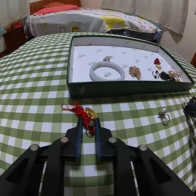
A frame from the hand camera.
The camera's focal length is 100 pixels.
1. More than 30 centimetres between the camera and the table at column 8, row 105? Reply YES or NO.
NO.
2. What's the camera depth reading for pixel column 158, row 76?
Around 21.5 centimetres.
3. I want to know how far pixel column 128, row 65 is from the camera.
Close to 22.5 centimetres.
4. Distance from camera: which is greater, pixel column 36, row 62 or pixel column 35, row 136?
Pixel column 36, row 62, by depth.
